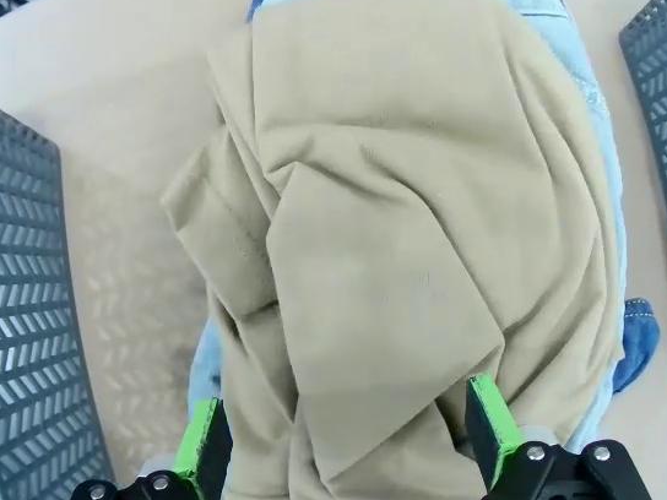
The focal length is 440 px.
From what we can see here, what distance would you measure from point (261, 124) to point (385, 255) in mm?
64

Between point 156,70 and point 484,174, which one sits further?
point 156,70

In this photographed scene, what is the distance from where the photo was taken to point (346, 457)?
15.9 centimetres

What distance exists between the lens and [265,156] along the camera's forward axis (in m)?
0.152

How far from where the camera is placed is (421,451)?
16.2 centimetres

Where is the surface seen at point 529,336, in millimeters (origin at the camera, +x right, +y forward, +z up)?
(76, 159, -34)

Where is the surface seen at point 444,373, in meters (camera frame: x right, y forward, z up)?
(0.041, 0.155, -0.045)

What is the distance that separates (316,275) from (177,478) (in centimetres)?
7.9

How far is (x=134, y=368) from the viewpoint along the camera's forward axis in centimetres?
27.2

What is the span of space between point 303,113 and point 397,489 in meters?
0.150

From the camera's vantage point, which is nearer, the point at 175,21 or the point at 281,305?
the point at 281,305

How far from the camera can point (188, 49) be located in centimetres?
28.0

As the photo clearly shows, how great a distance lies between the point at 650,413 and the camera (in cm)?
27.4

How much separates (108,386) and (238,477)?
0.477ft

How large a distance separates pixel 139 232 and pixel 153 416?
0.125 meters

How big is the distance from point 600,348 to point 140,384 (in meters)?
0.272

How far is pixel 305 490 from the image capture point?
0.168m

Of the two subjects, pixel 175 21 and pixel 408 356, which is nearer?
pixel 408 356

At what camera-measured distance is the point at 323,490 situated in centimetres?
16.8

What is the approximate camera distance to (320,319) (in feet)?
0.482

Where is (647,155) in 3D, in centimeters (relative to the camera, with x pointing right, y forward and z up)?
(24.5, 27.8, 7.4)
